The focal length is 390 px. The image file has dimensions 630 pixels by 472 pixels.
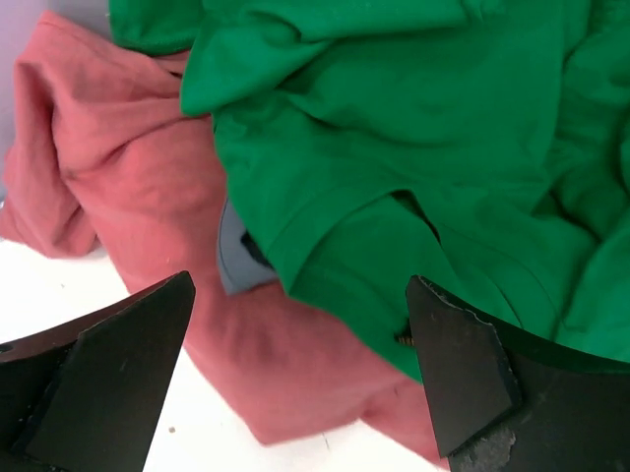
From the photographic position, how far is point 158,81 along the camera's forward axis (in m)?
0.235

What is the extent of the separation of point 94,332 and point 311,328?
13.4 cm

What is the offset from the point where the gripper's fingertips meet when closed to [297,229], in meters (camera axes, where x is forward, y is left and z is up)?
(0.048, 0.003, 0.023)

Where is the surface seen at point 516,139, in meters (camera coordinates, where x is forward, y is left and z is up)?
(0.221, -0.116, 0.059)

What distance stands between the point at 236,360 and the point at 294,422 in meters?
0.056

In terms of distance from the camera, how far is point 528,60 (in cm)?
19.3

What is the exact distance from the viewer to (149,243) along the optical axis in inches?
9.08

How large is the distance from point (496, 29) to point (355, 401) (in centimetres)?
21.2

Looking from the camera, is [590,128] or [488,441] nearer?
[488,441]

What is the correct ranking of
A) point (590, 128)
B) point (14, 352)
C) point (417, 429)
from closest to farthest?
point (14, 352) < point (590, 128) < point (417, 429)

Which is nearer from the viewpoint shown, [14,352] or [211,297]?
[14,352]

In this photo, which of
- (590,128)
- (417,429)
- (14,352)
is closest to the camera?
(14,352)

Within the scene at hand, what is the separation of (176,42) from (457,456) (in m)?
0.249

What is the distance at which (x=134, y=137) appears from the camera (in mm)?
233

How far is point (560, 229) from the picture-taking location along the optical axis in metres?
0.201

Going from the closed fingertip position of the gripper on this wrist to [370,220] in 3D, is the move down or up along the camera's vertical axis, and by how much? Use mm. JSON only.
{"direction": "up", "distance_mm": 28}

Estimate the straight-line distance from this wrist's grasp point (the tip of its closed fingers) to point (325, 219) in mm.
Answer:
57

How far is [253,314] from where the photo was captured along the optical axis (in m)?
0.227

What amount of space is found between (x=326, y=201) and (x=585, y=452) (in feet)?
0.511

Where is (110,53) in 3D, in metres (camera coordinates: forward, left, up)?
(0.222, 0.119, 0.110)

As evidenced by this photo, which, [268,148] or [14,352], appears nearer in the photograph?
[14,352]

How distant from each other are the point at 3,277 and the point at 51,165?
178mm

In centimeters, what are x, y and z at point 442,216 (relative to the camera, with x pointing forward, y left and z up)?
(23.3, -7.7, 1.5)

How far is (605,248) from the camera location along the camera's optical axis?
0.576 feet

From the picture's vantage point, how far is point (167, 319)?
127mm

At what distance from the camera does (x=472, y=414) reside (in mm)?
93

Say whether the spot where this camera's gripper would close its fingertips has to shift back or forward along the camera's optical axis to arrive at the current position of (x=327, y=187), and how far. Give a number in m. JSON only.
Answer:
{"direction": "forward", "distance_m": 0.054}
